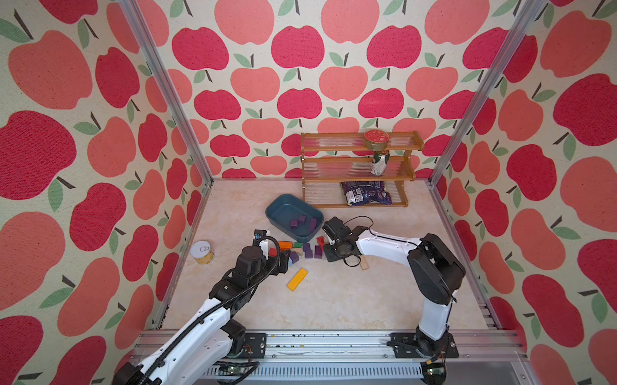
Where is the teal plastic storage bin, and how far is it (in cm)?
(289, 213), 108.7 cm
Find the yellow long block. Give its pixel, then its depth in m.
(297, 280), 0.892 m
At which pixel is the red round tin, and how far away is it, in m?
(375, 140), 0.912 m
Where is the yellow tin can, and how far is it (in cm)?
(201, 250), 91.2 cm
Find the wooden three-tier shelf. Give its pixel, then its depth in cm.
(340, 170), 122.0 cm
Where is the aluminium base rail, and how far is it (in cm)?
(335, 358), 73.8 cm
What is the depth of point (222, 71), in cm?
87.1
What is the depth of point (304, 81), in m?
0.902
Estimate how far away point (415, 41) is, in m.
0.807
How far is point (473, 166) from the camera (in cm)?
99.0
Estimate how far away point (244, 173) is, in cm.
124.7
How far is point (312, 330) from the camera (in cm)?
79.3
